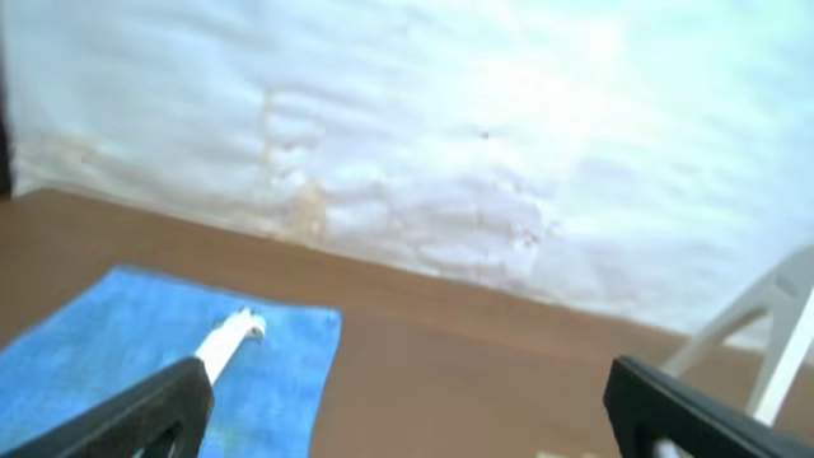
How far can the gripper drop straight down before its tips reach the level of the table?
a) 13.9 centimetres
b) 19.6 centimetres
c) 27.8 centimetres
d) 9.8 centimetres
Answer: c
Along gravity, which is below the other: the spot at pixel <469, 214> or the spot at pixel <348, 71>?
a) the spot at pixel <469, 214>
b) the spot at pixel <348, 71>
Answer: a
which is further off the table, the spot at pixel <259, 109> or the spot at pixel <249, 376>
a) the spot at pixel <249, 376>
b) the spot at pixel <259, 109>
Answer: b
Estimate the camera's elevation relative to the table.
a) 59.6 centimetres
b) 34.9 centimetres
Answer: b
